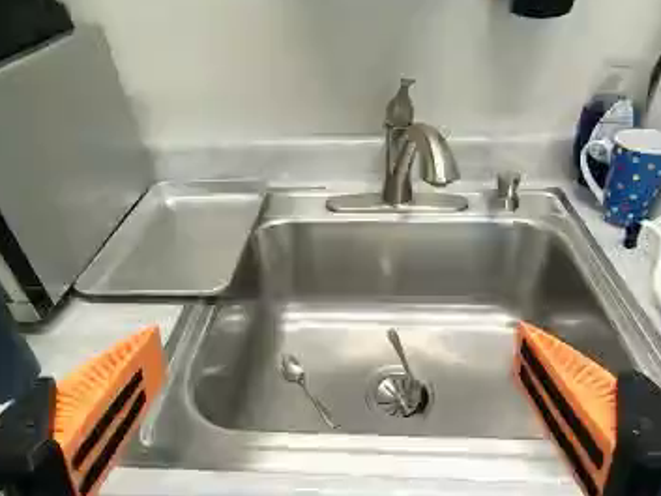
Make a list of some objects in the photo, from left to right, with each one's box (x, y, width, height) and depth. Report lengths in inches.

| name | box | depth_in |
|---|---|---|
| metal tray | [75, 182, 191, 116] | 30.1 |
| metal spoon | [279, 354, 58, 76] | 30.8 |
| metal faucet | [328, 79, 140, 134] | 27.4 |
| dish soap bottle | [571, 64, 69, 121] | 28.1 |

